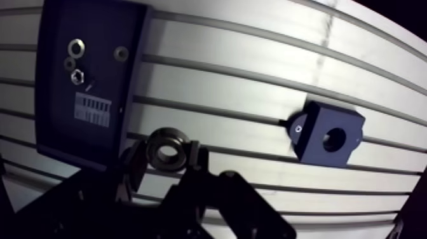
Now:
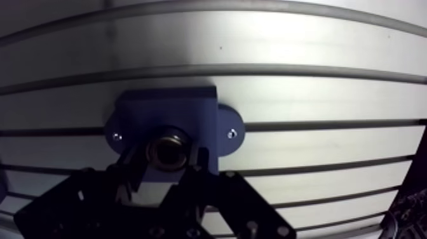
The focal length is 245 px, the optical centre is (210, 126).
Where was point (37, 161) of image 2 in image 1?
[199, 137]
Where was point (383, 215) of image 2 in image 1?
[395, 214]
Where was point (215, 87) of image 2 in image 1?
[357, 111]
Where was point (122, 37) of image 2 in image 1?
[325, 68]
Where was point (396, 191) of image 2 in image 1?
[407, 196]
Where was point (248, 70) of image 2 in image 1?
[369, 106]
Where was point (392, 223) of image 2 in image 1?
[400, 222]
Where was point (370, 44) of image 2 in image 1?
[419, 104]
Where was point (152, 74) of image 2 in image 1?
[328, 95]
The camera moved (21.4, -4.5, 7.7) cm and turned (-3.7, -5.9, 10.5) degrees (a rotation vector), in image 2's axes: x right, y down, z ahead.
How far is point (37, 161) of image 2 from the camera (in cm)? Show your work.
In image 1: (199, 137)
Lens distortion: too large to triangulate
Depth by eye ≈ 22.2 cm
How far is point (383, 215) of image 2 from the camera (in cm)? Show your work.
In image 1: (395, 214)
Lens distortion: too large to triangulate
Depth by eye ≈ 27.7 cm
